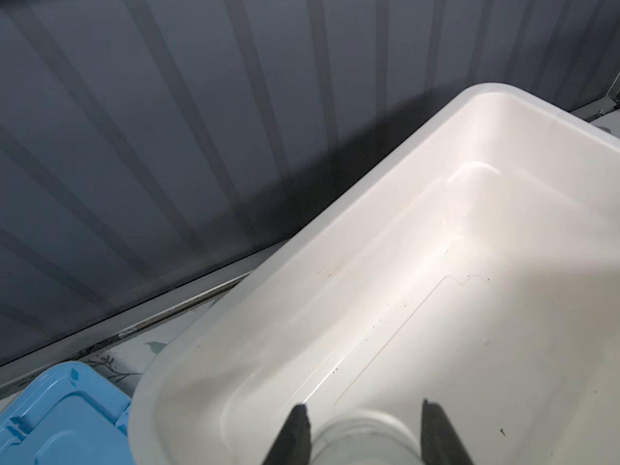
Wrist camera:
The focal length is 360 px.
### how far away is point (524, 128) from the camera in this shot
about 27.4 cm

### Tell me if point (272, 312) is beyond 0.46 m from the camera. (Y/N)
N

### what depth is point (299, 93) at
about 31.4 cm

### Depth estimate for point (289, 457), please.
about 7.7 cm

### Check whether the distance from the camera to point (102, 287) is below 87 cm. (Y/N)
Y

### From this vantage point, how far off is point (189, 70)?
about 27.1 cm

